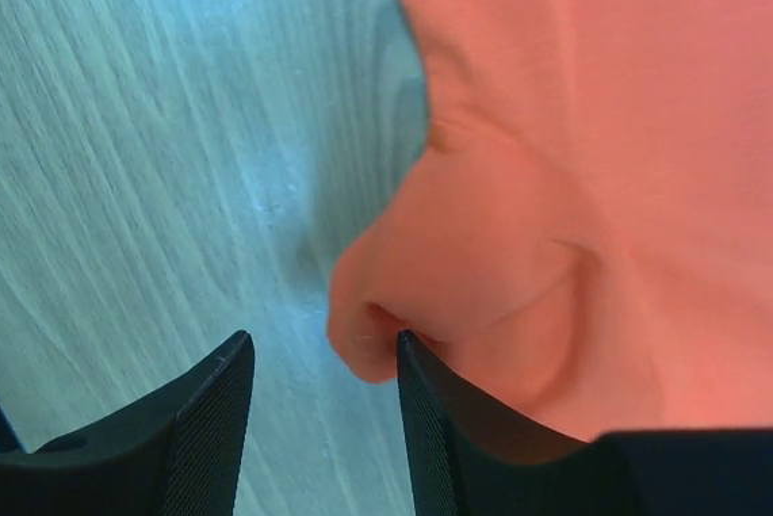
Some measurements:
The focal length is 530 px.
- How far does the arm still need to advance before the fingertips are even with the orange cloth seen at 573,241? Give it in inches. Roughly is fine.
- About 1 in along the axis.
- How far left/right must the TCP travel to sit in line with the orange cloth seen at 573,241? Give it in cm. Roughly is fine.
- 7 cm to the right, more or less.
